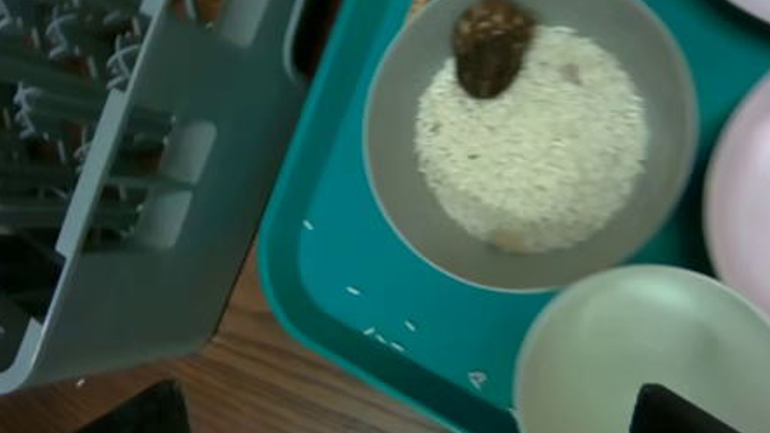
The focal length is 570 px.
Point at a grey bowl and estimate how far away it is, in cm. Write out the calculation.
Pixel: (576, 0)
Edges: (380, 203), (680, 53)
Apparent size = sqrt((680 - 380)^2 + (203 - 53)^2) = 335 px
Actual size: about 12.0 cm
Depth = focal length * actual size / apparent size = 570 * 12.0 / 335 = 20.4 cm
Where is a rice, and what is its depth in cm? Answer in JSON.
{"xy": [534, 155], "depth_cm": 23.7}
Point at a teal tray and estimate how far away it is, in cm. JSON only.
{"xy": [348, 280], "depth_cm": 27.8}
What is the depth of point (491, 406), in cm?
25.2
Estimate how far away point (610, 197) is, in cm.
23.1
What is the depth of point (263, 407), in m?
0.298
